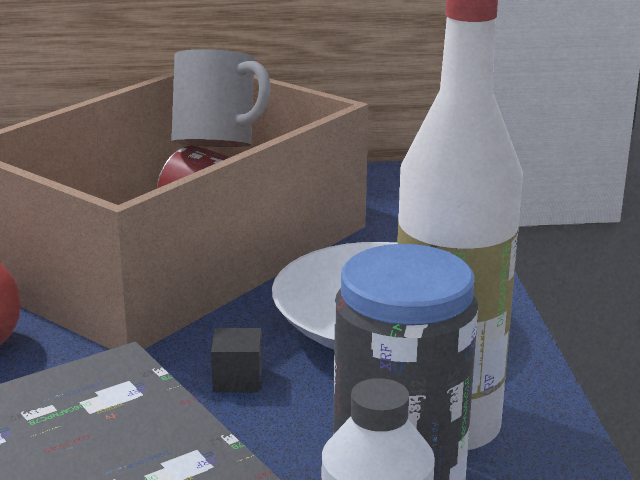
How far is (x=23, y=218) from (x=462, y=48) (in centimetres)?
39.5

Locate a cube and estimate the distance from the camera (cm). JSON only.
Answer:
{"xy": [236, 360], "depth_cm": 83.2}

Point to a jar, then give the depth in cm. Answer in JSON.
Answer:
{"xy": [411, 341], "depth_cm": 65.3}

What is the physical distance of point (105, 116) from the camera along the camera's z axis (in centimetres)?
106.0

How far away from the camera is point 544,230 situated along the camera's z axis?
2.836m

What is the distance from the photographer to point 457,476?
714 millimetres

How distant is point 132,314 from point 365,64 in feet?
1.498

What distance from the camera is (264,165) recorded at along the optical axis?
3.120 feet

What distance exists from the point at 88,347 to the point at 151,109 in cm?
29.1

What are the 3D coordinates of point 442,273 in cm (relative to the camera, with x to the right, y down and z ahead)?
(7.1, 1.9, 67.9)

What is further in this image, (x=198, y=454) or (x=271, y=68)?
(x=271, y=68)

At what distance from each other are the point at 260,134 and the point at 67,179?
0.193 metres

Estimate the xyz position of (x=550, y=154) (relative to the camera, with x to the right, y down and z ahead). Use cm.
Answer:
(54.3, -20.1, 277.5)

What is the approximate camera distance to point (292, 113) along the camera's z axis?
43.07 inches

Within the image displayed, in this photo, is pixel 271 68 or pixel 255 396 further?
pixel 271 68

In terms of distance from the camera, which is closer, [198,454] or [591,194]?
[198,454]

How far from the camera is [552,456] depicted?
0.777m

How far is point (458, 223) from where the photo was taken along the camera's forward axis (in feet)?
2.325

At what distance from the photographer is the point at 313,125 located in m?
0.995
